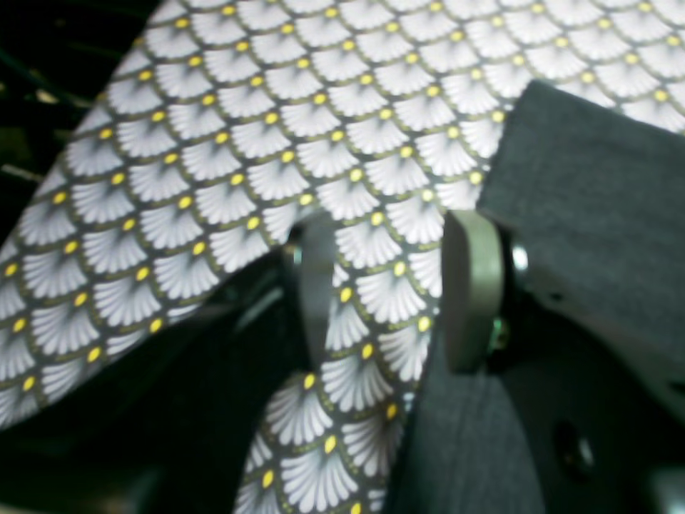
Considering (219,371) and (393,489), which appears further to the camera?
(393,489)

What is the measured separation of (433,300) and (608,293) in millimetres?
79

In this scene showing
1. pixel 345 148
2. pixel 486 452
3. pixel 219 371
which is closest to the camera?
pixel 219 371

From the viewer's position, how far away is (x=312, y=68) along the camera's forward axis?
22.3 cm

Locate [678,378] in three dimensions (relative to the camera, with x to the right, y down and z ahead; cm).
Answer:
(5.1, 1.9, 5.2)

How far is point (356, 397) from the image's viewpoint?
16.5cm

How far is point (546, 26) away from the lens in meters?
0.212

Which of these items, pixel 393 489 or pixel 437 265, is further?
pixel 437 265

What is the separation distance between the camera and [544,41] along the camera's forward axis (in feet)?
0.685

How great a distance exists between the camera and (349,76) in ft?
0.717

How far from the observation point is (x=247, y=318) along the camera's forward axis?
79 millimetres

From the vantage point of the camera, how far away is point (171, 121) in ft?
0.734

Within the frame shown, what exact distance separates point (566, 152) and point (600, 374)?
0.162 m

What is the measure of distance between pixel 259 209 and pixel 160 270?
0.054 m

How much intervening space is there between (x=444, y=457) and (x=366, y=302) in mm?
72

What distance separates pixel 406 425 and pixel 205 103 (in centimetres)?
19.6

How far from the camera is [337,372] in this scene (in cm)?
16.9

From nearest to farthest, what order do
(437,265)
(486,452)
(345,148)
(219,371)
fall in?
1. (219,371)
2. (486,452)
3. (437,265)
4. (345,148)

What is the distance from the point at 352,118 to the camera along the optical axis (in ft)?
0.688

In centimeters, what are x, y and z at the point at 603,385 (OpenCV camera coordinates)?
(4.3, 2.1, 5.9)

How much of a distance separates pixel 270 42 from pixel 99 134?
106 mm

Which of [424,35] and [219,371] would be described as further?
[424,35]

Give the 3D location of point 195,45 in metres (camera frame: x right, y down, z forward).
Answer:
(-0.084, -0.123, 0.238)
